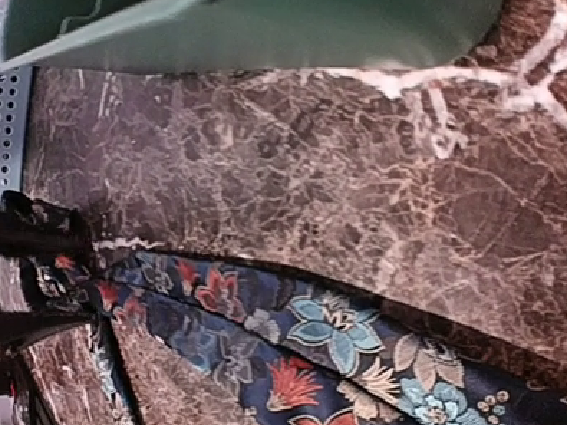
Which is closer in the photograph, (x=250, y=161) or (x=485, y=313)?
(x=485, y=313)

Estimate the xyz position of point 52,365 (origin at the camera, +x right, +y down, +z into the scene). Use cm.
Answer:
(-22.2, 14.6, 42.1)

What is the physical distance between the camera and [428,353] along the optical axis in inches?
5.03

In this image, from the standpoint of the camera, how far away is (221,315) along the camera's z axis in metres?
0.202

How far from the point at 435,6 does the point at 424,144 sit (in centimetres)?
4.8

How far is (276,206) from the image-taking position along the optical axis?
0.182 metres

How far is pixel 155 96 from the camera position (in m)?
0.259

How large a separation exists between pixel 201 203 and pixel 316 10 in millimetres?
146

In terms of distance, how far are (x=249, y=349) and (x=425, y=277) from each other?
8.0cm

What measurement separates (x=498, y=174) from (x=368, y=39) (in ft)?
0.157

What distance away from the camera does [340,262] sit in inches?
6.20

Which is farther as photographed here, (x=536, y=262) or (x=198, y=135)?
(x=198, y=135)

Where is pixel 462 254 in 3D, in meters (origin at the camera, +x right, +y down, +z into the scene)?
(0.048, 0.011, 0.125)

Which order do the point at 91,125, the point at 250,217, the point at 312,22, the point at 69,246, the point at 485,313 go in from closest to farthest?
1. the point at 312,22
2. the point at 485,313
3. the point at 250,217
4. the point at 69,246
5. the point at 91,125

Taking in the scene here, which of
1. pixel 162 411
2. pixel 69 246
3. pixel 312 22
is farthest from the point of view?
pixel 69 246

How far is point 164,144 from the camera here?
0.819 ft

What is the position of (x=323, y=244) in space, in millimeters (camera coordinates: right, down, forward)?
(13, 11, 163)

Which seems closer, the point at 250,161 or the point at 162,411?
the point at 250,161

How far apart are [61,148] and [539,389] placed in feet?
1.326

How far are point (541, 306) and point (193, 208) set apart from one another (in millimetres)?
160

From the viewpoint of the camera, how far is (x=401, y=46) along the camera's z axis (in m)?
0.109

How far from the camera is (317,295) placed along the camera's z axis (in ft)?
0.528

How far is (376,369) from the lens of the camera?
13.9cm
